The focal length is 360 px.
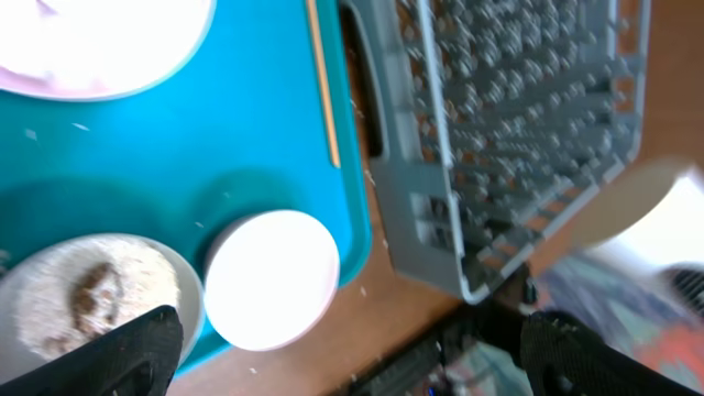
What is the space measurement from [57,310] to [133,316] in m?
0.045

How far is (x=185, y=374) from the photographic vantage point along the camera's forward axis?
0.315 m

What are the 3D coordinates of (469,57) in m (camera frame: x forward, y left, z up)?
(0.442, -0.144, 0.176)

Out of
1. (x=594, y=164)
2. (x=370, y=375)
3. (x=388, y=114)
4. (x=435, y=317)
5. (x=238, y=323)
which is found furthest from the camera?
(x=594, y=164)

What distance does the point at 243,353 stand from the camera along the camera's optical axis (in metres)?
0.345

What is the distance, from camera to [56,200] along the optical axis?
238mm

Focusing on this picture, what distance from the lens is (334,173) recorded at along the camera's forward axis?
370mm

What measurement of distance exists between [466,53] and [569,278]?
2.527ft

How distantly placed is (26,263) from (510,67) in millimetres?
535

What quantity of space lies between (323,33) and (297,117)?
80 millimetres

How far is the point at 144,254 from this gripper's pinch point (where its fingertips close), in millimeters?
223

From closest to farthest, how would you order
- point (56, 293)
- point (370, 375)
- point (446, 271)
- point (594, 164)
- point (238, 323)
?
1. point (56, 293)
2. point (238, 323)
3. point (446, 271)
4. point (370, 375)
5. point (594, 164)

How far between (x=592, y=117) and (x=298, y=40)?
0.516 metres

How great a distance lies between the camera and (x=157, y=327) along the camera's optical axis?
0.084 meters

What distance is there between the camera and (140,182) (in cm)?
26.5

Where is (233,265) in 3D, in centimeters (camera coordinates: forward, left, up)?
(27.9, 9.4, -5.2)

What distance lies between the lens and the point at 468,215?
0.487 m

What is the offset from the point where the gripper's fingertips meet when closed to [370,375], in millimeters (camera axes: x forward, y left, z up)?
(356, -22, -190)

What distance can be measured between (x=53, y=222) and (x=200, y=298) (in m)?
0.110

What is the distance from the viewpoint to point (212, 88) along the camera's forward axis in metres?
0.284

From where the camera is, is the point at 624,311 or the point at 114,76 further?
the point at 624,311

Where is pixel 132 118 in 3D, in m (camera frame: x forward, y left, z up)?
(0.255, 0.159, 0.059)

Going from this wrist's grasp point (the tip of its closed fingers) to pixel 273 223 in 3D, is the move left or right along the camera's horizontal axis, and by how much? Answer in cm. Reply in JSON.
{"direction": "left", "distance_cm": 6.4}

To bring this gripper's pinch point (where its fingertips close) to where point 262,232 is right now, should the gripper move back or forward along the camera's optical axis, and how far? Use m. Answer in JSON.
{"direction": "forward", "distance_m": 0.193}

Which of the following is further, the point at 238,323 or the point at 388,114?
the point at 388,114

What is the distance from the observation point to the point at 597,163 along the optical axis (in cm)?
57.7

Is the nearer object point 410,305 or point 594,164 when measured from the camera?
point 410,305
